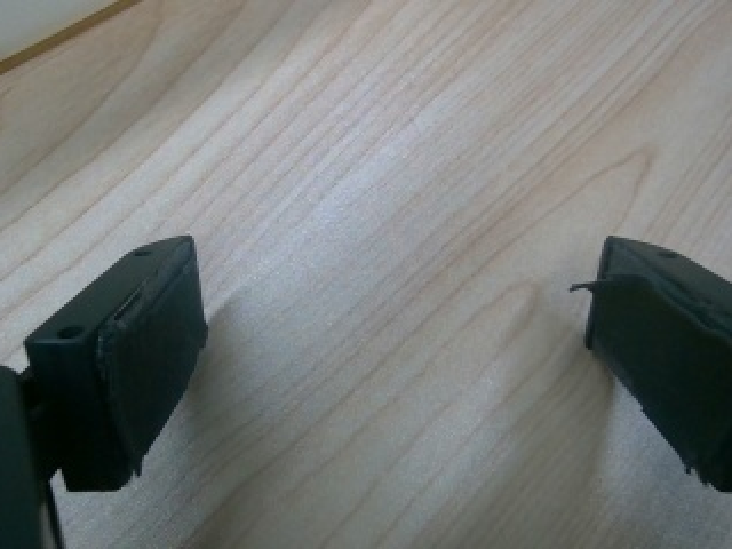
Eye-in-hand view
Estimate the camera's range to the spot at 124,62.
13.2 cm or so.
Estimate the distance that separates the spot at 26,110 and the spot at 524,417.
Just about 14.0 cm.
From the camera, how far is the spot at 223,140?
Around 12.2 cm.
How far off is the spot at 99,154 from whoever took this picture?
Its depth is about 12.0 cm.
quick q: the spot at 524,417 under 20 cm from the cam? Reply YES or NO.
YES
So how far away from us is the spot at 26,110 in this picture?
About 12.5 cm.
